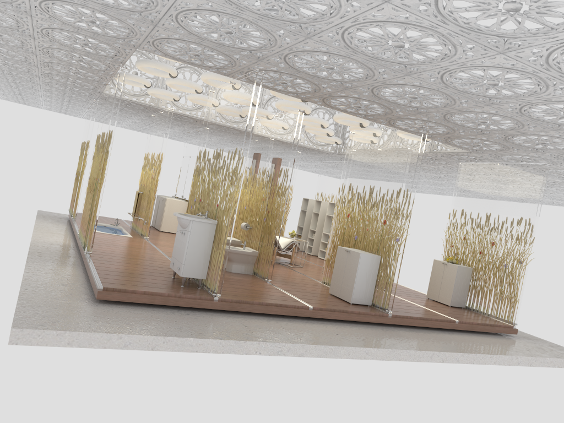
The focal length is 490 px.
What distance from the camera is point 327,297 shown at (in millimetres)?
7000

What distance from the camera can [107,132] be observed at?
6632 millimetres

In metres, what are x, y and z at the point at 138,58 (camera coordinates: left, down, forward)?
(3.22, -3.44, 10.96)

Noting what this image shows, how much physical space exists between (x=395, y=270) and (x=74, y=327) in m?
4.13

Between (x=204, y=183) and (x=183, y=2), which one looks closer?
(x=183, y=2)

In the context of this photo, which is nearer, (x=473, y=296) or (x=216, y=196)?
(x=216, y=196)

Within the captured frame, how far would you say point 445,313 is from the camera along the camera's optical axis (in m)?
7.59

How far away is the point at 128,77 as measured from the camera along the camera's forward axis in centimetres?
952

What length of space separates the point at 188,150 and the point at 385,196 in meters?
6.94

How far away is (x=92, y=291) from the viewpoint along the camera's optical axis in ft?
17.7

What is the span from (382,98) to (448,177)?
7.88 metres

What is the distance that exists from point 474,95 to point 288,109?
15.5 feet

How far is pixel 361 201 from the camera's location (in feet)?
24.9

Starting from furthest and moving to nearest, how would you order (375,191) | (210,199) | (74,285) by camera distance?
(375,191), (210,199), (74,285)

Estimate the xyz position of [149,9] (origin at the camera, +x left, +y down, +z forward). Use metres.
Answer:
(1.29, -1.97, 4.75)

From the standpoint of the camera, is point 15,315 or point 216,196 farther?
point 216,196

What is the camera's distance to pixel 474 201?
879cm

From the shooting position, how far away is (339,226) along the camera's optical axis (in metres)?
8.01

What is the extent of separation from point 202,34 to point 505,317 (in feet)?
20.6

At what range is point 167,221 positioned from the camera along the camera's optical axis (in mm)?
11485

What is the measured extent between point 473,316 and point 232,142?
16.1 feet

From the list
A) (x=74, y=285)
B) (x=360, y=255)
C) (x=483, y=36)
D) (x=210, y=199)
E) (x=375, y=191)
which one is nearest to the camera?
(x=483, y=36)

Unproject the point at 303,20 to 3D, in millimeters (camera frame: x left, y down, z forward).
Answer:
(-186, -1672, 4279)
